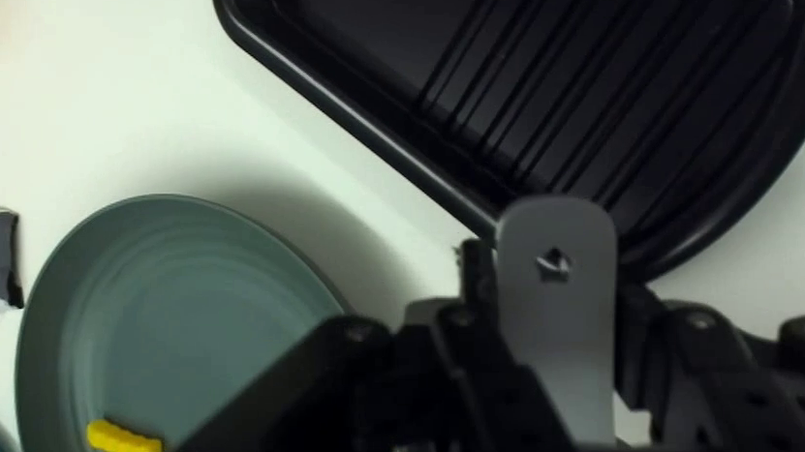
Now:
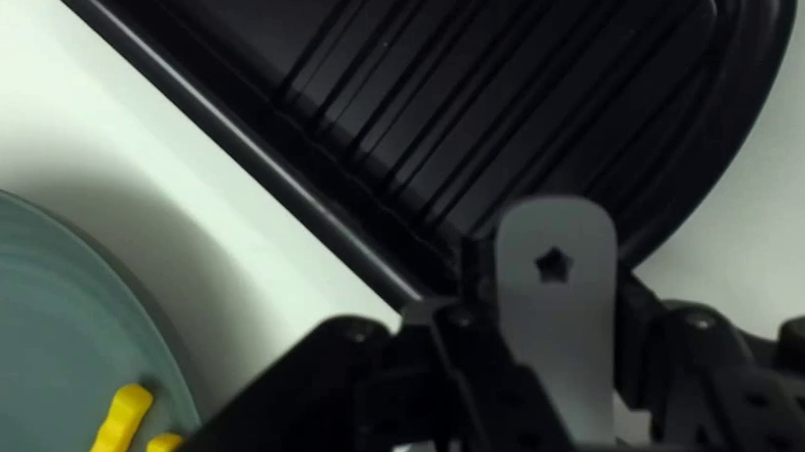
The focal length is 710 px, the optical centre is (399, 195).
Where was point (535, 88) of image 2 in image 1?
[635, 82]
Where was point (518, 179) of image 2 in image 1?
[622, 165]
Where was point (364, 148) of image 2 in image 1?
[491, 144]
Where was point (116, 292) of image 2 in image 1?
[298, 277]
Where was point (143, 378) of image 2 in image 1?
hidden
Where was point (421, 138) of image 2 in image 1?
[539, 133]
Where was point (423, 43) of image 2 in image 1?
[535, 52]
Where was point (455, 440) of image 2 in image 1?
on the gripper
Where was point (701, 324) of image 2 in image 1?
on the gripper
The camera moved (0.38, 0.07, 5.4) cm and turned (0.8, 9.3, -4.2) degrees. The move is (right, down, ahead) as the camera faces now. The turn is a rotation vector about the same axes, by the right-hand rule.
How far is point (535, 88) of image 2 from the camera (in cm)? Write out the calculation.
Match in image 1: (635, 82)
Lens distortion: small
Without the rotation = (635, 82) rotated by (-0.8, -9.3, 4.2) degrees = (519, 109)
Disparity in y = 109 - 88 = 21 px
Pixels from centre = 109 - 195 = -86 px
Depth = (focal length * move down - pixels from centre * move ahead) / disparity = (710 * 0.07 - (-86) * 5.4) / 21 = (49.7 - (-464.4)) / 21 = 514.1 / 21 = 24.5 cm
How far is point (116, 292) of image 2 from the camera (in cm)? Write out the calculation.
Match in image 1: (298, 277)
Lens distortion: small
Without the rotation = (298, 277) rotated by (-0.8, -9.3, 4.2) degrees = (170, 278)
Disparity in x = 170 - 116 = 54 px
Pixels from centre = 170 - 399 = -229 px
Depth = (focal length * move right - pixels from centre * move ahead) / disparity = (710 * 0.38 - (-229) * 5.4) / 54 = (269.8 - (-1236.6)) / 54 = 1506.4 / 54 = 27.9 cm
